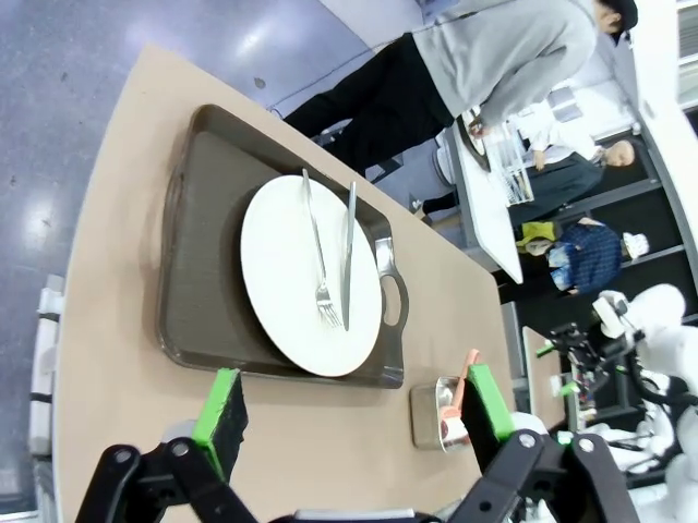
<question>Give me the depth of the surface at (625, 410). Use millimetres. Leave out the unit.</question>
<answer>3578</answer>
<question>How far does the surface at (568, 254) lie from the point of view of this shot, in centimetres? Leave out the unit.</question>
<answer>297.1</answer>
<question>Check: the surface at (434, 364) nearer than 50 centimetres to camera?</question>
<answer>No</answer>
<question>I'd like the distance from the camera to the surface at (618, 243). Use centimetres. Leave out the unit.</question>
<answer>274.1</answer>
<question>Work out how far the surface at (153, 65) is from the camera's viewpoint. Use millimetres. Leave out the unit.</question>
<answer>383</answer>
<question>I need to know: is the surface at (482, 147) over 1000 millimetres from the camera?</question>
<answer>Yes</answer>
